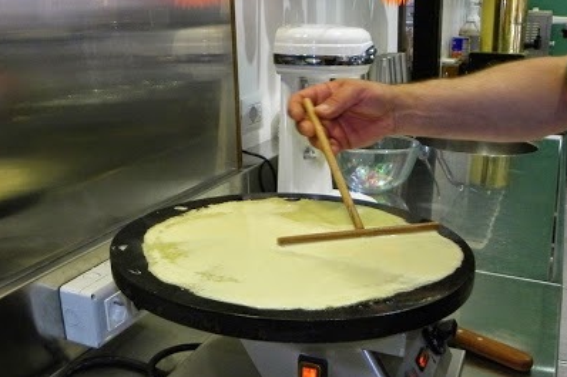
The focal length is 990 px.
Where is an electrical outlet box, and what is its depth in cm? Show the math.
Location: (96, 308)
Edges: (91, 268), (99, 346)
Apparent size = √((99 − 91)² + (346 − 268)²) = 78 px
Real size ≈ 10.1 cm
Depth = focal length × real size / apparent size = 990 × 10.1 / 78 = 128.2 cm
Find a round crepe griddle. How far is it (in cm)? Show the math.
Location: (279, 319)
Edges: (114, 276), (453, 310)
Apparent size = √((453 − 114)² + (310 − 276)²) = 341 px
Real size ≈ 34.2 cm
Depth = focal length × real size / apparent size = 990 × 34.2 / 341 = 99.3 cm
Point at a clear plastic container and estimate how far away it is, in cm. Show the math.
Location: (379, 164)
Edges: (344, 177), (422, 147)
Apparent size = √((422 − 344)² + (177 − 147)²) = 84 px
Real size ≈ 16.3 cm
Depth = focal length × real size / apparent size = 990 × 16.3 / 84 = 192.1 cm
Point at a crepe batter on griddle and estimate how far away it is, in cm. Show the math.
Location: (292, 272)
Edges: (144, 249), (460, 261)
Apparent size = √((460 − 144)² + (261 − 249)²) = 316 px
Real size ≈ 36.0 cm
Depth = focal length × real size / apparent size = 990 × 36.0 / 316 = 112.8 cm
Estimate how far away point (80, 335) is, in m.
1.283
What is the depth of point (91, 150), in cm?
137.5
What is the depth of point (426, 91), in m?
1.359
